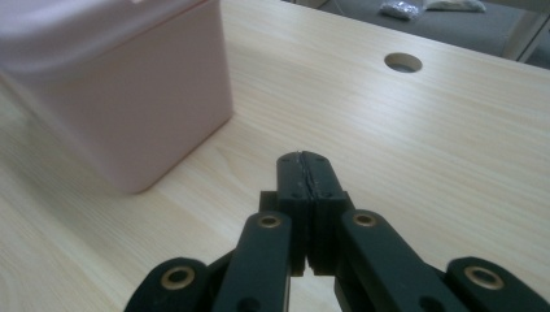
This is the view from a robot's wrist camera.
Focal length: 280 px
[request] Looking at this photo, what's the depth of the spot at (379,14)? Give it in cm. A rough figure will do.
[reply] Looks like 187 centimetres.
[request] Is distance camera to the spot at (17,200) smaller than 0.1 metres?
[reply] no
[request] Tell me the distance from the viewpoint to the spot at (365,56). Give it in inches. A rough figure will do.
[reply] 15 inches.
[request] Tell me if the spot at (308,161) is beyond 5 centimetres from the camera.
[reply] yes
